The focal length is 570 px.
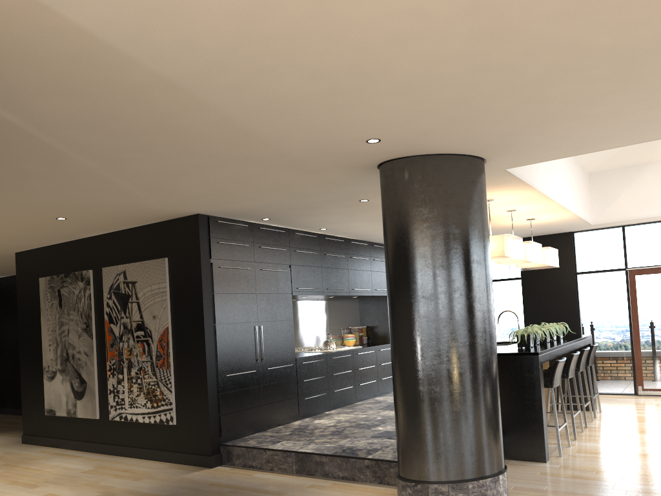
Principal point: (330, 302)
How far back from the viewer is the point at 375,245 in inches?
369

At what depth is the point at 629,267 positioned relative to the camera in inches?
360

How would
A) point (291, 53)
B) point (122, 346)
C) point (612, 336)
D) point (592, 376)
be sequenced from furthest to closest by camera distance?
point (612, 336) > point (592, 376) > point (122, 346) > point (291, 53)

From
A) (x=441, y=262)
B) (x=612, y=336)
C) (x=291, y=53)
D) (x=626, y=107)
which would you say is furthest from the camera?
(x=612, y=336)

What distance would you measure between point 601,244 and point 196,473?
737cm

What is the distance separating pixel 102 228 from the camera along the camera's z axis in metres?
6.72

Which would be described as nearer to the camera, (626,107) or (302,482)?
(626,107)

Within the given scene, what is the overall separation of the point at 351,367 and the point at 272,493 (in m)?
3.67

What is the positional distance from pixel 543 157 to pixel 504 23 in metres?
2.46

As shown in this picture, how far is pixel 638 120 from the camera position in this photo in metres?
3.88

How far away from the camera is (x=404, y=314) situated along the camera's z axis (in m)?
4.45

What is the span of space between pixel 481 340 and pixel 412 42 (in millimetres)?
2520

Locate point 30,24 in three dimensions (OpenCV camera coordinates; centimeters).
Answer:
(-118, -109, 224)

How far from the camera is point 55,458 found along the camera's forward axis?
699 cm

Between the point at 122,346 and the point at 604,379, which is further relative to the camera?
the point at 604,379

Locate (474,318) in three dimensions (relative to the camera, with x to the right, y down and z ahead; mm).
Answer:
(1124, 125, 4440)

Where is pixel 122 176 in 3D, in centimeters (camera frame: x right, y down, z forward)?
(-165, -100, 452)

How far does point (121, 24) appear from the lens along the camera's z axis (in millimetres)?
2285

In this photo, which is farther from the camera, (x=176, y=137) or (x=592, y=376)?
(x=592, y=376)

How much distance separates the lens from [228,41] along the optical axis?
2.47 m

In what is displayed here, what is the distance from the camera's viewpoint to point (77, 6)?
2135mm

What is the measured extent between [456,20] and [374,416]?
5597mm

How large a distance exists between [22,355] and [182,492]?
4280 mm
